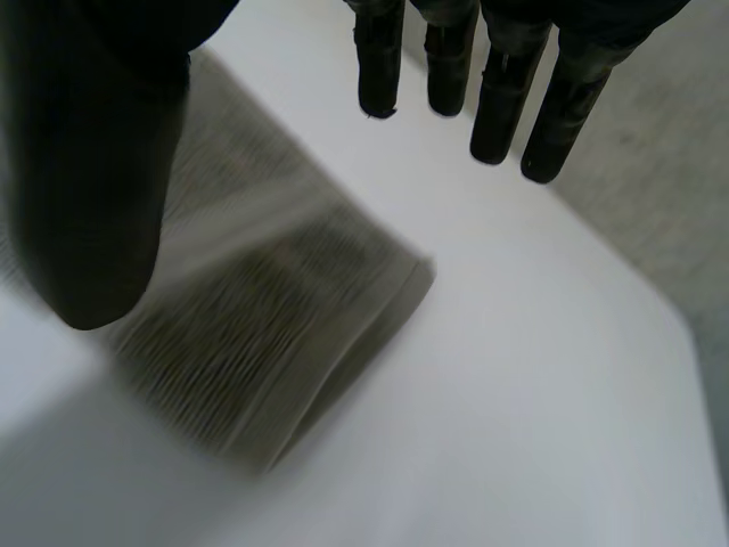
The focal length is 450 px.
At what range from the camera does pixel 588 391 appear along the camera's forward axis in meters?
0.37

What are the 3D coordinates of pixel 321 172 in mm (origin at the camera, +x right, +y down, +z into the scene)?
(-31, -78, 359)

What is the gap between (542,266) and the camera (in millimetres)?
464

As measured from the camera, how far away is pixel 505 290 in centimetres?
39.6

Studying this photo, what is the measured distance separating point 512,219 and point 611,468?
0.861 feet

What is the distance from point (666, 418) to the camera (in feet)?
1.36

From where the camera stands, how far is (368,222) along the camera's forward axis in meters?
0.36

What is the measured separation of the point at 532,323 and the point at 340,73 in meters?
0.32

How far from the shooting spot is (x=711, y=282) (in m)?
0.57

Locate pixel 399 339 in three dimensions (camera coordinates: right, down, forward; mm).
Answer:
(26, 46, 298)

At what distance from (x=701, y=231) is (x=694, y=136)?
0.12 m

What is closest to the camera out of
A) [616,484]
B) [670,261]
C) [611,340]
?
[616,484]

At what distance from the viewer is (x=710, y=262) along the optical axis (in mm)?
561

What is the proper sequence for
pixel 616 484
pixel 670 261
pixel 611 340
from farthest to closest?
1. pixel 670 261
2. pixel 611 340
3. pixel 616 484

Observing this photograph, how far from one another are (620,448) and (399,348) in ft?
0.67

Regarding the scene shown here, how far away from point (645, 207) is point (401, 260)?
0.41 meters

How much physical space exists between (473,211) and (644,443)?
9.91 inches

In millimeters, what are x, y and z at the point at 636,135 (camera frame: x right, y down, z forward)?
(336, -164, 542)

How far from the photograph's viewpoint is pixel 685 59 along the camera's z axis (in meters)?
0.49

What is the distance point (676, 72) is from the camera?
499mm

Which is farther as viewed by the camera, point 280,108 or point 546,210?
point 546,210

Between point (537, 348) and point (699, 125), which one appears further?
point (699, 125)
